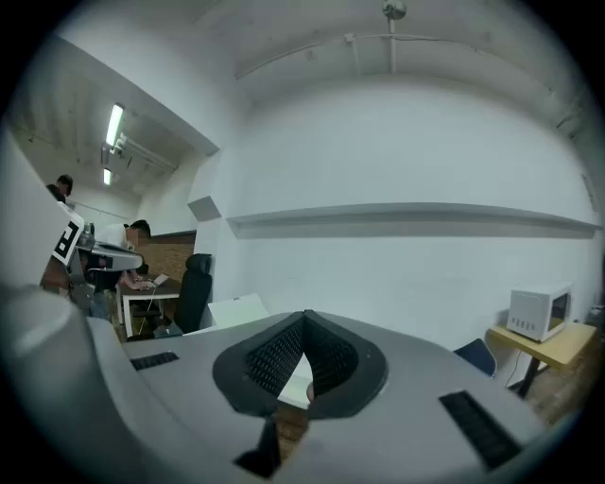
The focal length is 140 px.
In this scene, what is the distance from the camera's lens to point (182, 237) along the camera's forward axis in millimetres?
1652

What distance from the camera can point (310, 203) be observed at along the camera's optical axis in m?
0.837

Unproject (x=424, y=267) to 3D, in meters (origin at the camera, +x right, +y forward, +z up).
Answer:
(0.704, 0.683, -0.147)

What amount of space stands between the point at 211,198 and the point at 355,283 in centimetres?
120.5

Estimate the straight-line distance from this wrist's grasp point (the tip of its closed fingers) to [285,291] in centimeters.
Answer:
92.0

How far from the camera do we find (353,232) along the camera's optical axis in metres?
0.874

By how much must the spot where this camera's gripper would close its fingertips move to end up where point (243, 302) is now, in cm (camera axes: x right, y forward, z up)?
(-28.9, 53.2, -24.1)

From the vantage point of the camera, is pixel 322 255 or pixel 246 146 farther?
pixel 246 146

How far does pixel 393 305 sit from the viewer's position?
714mm

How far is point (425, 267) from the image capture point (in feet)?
2.231

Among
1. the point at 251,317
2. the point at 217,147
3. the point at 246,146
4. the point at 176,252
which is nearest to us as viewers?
the point at 251,317

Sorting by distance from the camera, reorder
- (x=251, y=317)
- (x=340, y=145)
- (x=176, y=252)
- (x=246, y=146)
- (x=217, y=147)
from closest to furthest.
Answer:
(x=251, y=317)
(x=340, y=145)
(x=217, y=147)
(x=246, y=146)
(x=176, y=252)

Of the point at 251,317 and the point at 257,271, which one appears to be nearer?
the point at 251,317

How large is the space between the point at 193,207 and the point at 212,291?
0.783 metres

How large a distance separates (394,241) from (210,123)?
176.3 centimetres

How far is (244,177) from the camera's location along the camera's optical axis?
3.620 ft

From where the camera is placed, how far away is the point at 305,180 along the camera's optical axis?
87.6cm

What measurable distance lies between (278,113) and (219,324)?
5.731 ft

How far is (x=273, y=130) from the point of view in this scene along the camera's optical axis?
1.103 m

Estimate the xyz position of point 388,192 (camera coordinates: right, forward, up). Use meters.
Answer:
(0.455, 0.680, 0.266)

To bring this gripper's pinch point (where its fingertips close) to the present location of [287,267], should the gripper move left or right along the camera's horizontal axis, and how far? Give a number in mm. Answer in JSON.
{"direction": "left", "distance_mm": 107}

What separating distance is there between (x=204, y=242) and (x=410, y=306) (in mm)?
1608

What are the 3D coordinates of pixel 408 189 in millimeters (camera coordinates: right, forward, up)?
(561, 642, 281)

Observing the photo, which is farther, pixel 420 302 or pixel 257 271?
pixel 257 271

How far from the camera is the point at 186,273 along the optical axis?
3.289ft

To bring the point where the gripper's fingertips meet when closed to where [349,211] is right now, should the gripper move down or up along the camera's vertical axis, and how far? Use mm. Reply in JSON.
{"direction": "up", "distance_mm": 240}

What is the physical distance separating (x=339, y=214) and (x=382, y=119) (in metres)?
0.774
